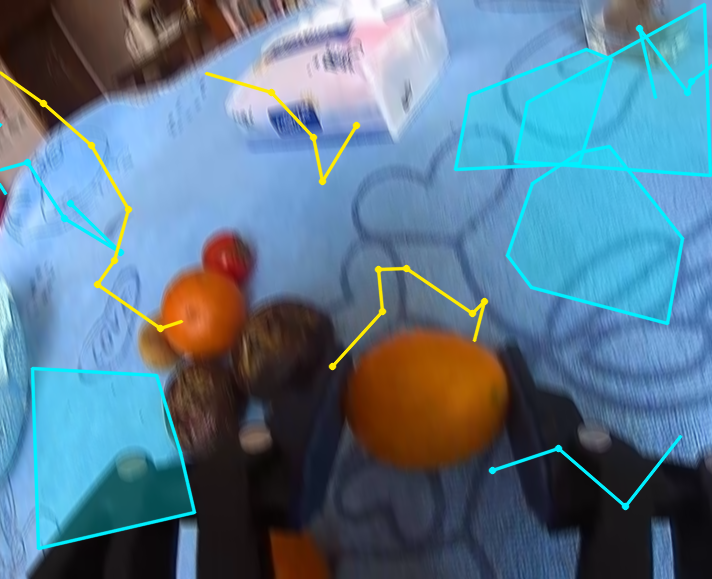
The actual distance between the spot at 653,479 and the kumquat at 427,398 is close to 5 cm.
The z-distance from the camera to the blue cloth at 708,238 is 11 cm.
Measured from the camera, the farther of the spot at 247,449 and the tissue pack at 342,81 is the tissue pack at 342,81.
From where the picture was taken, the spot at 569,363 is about 12 cm away.
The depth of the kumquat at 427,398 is 10 cm.
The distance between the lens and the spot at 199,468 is 7 cm.
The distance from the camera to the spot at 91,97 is 441 cm.
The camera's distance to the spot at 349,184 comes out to 21 cm.
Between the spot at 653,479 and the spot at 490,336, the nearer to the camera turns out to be the spot at 653,479.
